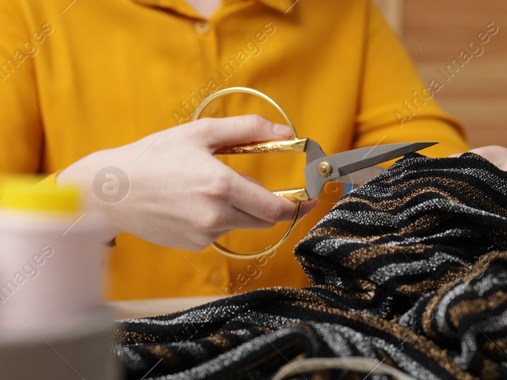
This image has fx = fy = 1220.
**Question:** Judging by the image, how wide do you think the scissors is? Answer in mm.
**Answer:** 90

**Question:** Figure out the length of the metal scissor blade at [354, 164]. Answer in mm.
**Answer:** 89

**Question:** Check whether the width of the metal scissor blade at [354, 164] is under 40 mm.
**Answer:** yep

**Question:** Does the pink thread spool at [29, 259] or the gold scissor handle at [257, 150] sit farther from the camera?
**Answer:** gold scissor handle

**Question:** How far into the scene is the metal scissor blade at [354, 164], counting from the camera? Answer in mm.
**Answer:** 803

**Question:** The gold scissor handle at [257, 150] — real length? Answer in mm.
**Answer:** 110

